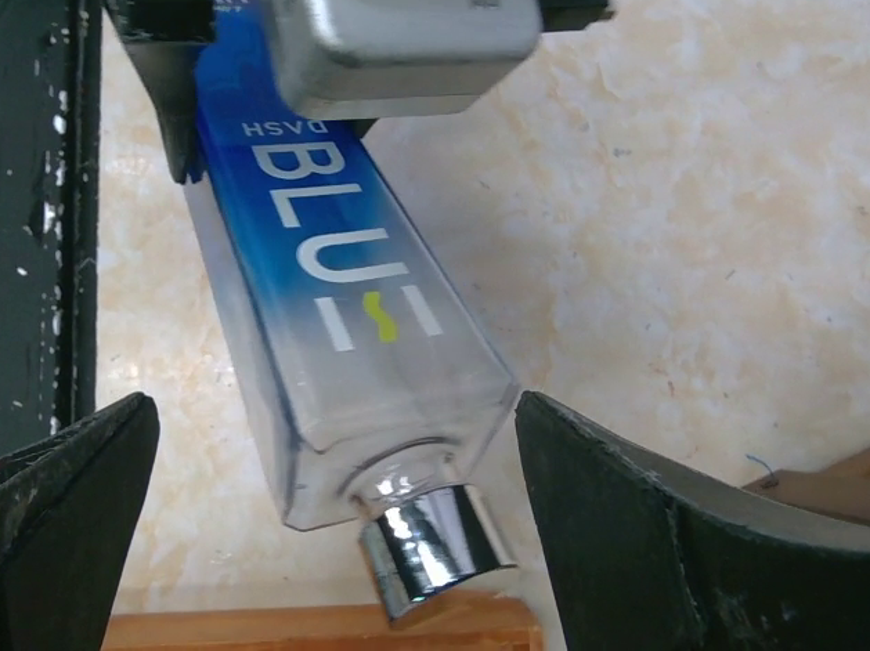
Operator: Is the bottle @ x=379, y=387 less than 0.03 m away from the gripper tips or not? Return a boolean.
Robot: true
